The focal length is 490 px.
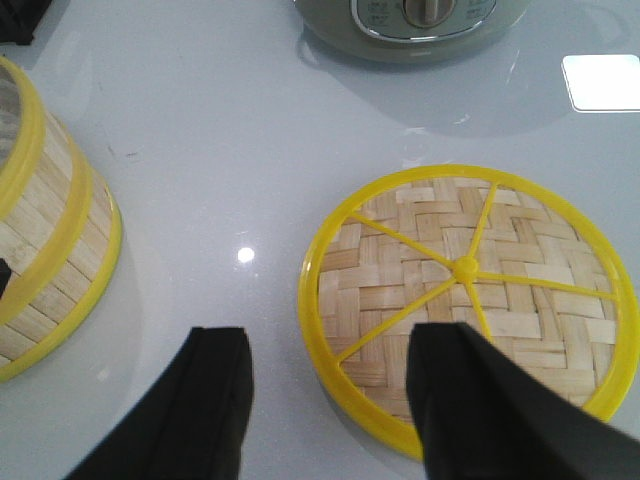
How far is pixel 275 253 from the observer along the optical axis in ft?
1.29

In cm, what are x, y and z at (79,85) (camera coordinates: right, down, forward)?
(-25.1, -15.1, 52.6)

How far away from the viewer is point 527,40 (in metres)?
0.51

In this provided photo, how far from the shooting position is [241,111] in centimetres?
48.4

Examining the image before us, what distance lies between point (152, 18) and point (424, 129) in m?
0.35

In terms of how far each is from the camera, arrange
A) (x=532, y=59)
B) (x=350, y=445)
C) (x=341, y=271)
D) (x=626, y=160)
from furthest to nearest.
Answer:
(x=532, y=59) → (x=626, y=160) → (x=341, y=271) → (x=350, y=445)

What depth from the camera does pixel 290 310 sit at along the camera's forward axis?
36.5cm

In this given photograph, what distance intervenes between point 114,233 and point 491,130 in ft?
1.10

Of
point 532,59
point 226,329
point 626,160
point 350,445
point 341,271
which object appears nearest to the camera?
point 226,329

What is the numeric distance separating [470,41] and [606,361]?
0.29m

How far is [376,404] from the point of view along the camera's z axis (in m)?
0.30

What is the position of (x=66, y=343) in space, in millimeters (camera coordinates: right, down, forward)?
(-184, 84, 365)

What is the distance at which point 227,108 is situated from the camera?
488mm

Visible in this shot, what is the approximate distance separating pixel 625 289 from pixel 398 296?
5.93 inches

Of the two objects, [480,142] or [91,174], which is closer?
[91,174]

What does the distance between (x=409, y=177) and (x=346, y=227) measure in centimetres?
6.9

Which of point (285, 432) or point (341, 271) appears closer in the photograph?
point (285, 432)

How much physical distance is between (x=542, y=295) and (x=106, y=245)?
1.034 feet

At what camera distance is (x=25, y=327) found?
1.078 ft

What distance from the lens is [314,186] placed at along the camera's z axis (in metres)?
0.43

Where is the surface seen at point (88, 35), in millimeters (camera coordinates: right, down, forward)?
(-263, -223, 574)

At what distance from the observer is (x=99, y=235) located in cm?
37.5

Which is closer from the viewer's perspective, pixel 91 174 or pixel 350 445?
pixel 350 445
